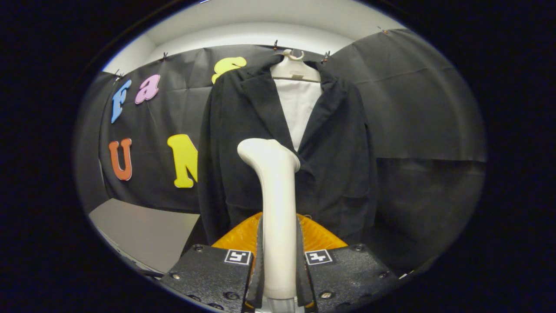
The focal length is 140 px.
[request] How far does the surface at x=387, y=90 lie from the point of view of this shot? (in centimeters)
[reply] 37.3 centimeters
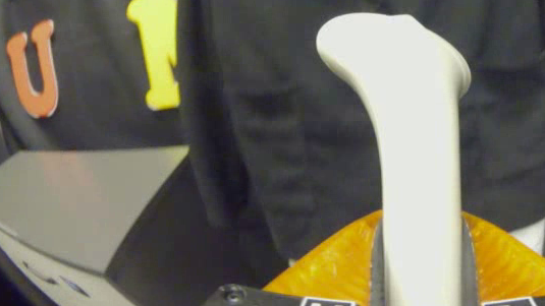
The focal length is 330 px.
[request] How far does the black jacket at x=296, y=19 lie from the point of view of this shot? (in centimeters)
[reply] 28.1 centimeters
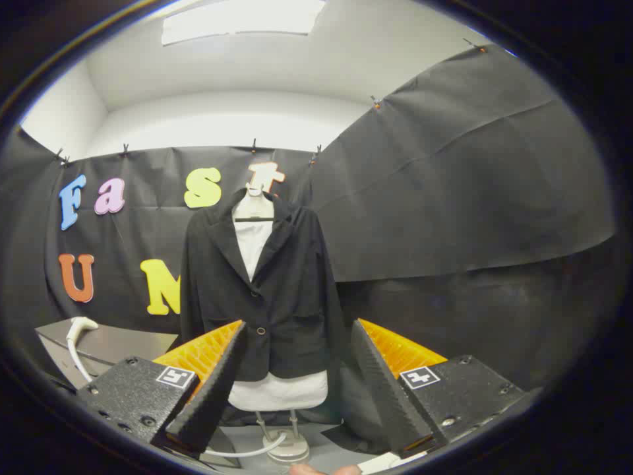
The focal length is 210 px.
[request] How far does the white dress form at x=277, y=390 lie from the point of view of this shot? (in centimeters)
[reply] 44.7 centimeters
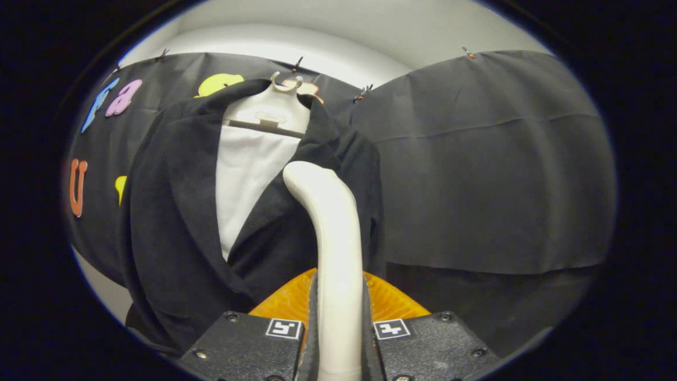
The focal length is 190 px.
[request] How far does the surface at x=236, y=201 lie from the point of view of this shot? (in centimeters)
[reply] 19.5 centimeters
